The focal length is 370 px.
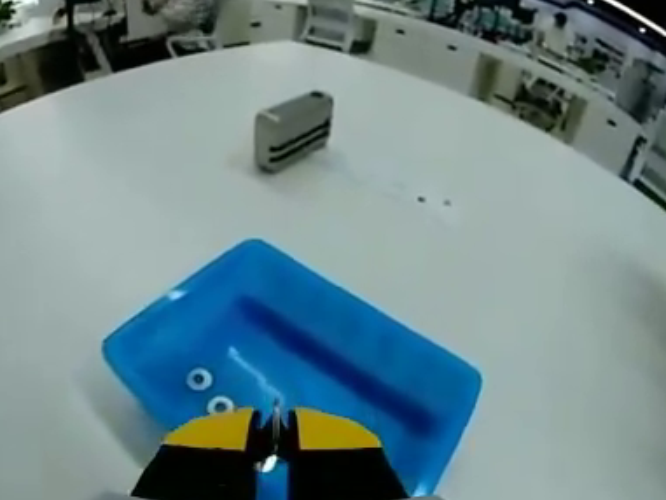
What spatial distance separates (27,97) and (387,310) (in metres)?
3.064

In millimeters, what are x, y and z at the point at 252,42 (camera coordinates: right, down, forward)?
(-701, -1966, 3054)

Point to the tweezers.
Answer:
(273, 425)

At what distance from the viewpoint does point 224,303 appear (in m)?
0.230

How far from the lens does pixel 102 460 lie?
0.150 metres

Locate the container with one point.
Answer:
(355, 361)

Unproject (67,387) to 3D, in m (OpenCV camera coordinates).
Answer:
(-0.159, 0.089, 0.174)

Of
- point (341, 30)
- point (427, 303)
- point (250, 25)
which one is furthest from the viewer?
point (250, 25)

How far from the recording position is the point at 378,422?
0.205 m

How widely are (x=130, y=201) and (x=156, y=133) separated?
15.7cm

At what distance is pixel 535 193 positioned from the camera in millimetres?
486

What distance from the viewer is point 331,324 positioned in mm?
222

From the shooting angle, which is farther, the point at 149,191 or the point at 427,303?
the point at 149,191

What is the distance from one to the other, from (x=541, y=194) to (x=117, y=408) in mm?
558

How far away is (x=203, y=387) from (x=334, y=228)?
19.0 centimetres

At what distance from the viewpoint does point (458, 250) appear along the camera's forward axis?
0.348m

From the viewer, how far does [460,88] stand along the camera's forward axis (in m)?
2.233

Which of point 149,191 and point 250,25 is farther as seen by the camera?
point 250,25

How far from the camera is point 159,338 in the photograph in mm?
188
